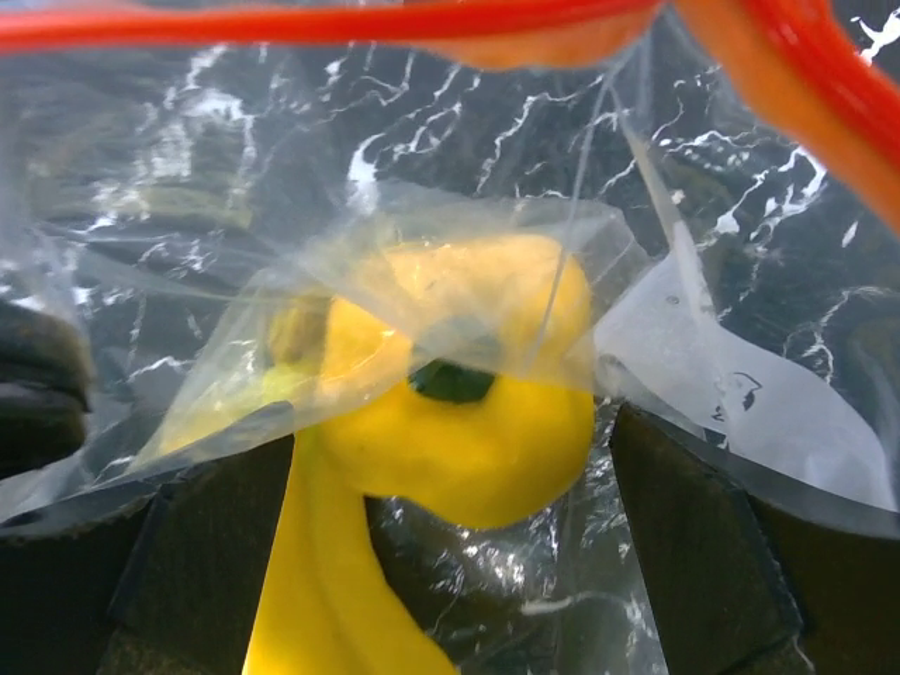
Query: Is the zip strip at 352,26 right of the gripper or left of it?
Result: left
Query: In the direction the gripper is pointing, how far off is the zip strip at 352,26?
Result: roughly 17.4 cm
